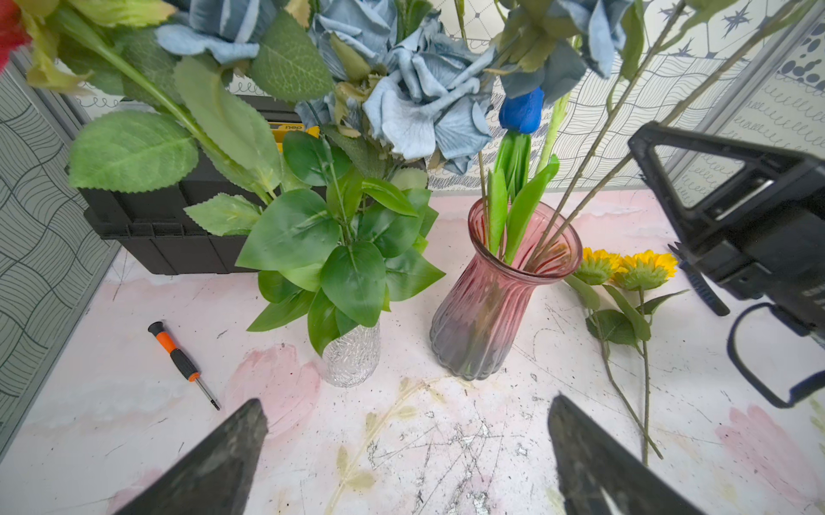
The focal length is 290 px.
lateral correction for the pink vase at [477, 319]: right
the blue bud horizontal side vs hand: right
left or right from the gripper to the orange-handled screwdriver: left
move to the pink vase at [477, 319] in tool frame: 72 mm to the right, 106 mm down, 174 mm forward
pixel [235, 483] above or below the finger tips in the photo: below
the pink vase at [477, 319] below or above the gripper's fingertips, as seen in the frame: above
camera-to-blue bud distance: 225 mm
